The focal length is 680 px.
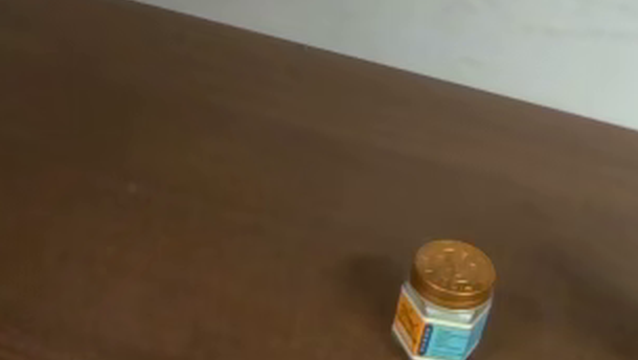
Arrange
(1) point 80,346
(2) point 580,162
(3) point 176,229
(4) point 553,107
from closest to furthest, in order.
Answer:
(1) point 80,346 → (3) point 176,229 → (2) point 580,162 → (4) point 553,107

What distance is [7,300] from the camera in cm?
34.2

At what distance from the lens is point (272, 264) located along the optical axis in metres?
0.38

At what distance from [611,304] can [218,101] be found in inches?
12.48

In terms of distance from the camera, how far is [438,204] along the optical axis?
0.44 metres

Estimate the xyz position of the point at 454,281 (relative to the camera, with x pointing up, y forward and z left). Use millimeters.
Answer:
(-45, 300, -61)

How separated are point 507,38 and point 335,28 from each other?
15.9 cm

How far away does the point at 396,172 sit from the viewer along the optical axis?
0.47 meters

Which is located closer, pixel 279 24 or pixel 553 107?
pixel 553 107

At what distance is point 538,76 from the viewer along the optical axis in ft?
1.93

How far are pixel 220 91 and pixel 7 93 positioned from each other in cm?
14.2

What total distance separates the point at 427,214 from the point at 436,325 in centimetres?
13.5

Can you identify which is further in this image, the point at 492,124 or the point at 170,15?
the point at 170,15

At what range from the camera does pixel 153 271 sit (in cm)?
36.6

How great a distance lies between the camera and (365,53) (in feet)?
2.08

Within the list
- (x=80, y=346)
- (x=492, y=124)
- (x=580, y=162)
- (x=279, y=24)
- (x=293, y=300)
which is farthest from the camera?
(x=279, y=24)

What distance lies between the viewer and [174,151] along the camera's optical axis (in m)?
0.47

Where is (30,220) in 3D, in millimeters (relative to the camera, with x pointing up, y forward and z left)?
(-21, 392, 149)

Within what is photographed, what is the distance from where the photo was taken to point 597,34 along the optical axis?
21.80 inches

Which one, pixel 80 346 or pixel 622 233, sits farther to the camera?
pixel 622 233

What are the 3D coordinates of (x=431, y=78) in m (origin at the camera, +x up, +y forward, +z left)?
(0.094, 0.620, -0.105)

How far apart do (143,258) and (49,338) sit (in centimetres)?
6.3

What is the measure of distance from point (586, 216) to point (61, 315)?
1.055ft
